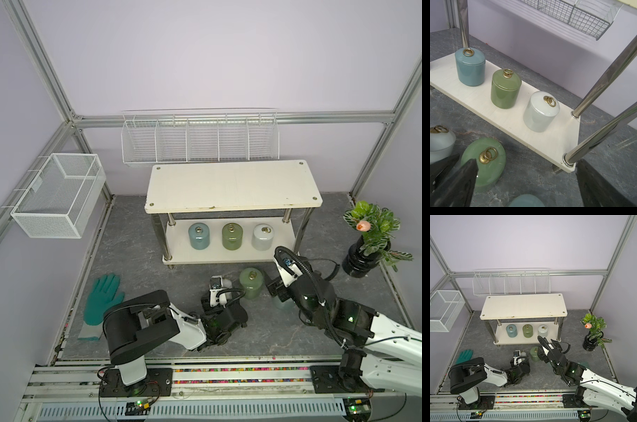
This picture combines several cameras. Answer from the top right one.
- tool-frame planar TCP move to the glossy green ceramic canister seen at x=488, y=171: 67 millimetres left, 107 millimetres down.
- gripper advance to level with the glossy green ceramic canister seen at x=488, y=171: 67 millimetres.
